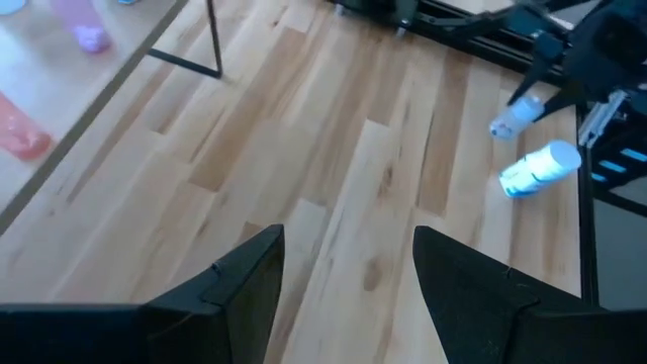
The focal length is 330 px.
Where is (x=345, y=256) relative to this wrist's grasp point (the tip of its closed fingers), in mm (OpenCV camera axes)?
(12, 60, 255)

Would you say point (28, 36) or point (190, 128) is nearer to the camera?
point (28, 36)

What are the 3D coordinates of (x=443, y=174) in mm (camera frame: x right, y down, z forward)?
(154, -14, 428)

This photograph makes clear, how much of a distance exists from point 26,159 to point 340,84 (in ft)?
1.17

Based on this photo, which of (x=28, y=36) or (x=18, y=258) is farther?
(x=18, y=258)

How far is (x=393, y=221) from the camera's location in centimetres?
39.0

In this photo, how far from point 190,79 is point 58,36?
7.30 inches

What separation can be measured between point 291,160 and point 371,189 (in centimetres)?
10.5

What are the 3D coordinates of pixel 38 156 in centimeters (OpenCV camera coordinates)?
(-18.7, -1.9, 21.2)

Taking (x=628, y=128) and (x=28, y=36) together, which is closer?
(x=28, y=36)

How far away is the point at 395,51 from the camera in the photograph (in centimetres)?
51.0

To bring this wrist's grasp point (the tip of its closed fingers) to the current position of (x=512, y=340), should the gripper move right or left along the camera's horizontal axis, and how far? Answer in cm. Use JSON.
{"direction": "right", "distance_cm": 2.5}

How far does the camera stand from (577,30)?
337 millimetres

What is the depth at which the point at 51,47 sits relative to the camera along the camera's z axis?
245 millimetres

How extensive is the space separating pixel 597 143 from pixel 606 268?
29.6 cm

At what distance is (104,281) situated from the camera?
31.8 cm

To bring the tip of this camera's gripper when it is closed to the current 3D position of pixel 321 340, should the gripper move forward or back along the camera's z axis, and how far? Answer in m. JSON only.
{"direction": "forward", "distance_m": 0.217}

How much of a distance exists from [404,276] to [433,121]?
22.4 centimetres

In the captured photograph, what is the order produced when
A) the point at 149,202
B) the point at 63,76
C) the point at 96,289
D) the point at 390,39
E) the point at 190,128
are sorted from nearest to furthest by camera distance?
the point at 63,76
the point at 96,289
the point at 149,202
the point at 190,128
the point at 390,39

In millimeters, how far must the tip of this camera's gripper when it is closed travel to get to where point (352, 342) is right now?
261

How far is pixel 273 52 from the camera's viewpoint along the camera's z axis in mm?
472

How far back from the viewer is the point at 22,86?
0.23 metres

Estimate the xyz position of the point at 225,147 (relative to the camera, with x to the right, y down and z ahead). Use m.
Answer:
(-0.121, -0.046, 0.398)

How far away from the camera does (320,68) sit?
473 millimetres

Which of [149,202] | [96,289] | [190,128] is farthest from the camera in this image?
[190,128]

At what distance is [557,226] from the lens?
16.55 inches

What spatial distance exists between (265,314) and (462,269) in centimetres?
4.9
